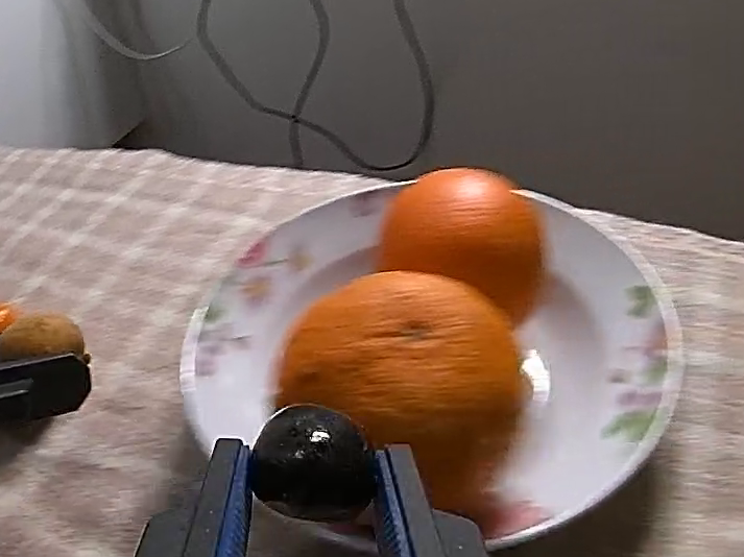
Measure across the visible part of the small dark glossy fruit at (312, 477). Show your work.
Physical size: about 2.1 cm
Opposite edges: (303, 518), (329, 409)
Size in pixels = sqrt((329 - 303)^2 + (518 - 409)^2) = 112 px
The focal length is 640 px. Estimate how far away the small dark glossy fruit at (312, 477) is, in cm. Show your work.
Distance from the camera = focal length * physical size / size in pixels = 640 * 2.1 / 112 = 12.0 cm
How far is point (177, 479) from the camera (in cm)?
23.2
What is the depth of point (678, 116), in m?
0.500
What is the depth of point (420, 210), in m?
0.222
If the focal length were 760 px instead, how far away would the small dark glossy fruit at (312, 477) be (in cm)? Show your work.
Distance from the camera = focal length * physical size / size in pixels = 760 * 2.1 / 112 = 14.2 cm
